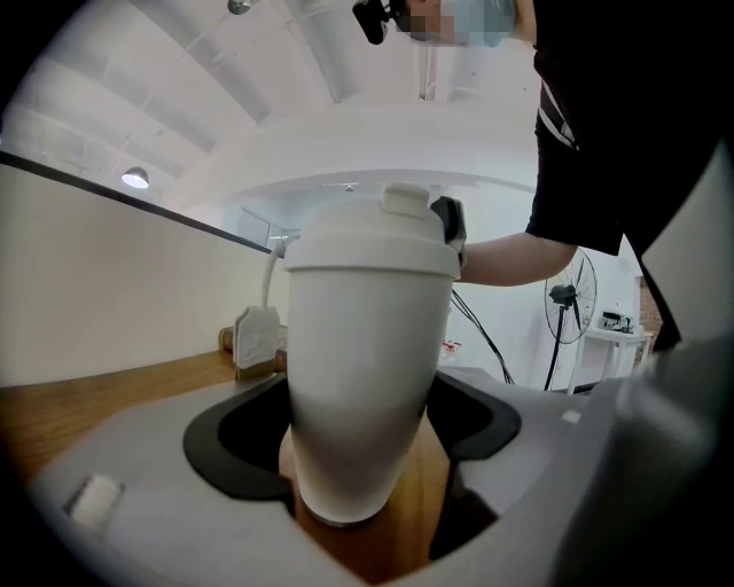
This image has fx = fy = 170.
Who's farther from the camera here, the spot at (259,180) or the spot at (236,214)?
The spot at (236,214)
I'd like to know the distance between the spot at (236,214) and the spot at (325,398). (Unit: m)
3.72 m
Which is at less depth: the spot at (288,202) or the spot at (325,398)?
The spot at (325,398)
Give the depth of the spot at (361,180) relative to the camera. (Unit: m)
1.76 m
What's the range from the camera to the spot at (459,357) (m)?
1.50 m
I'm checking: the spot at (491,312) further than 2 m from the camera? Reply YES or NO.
NO
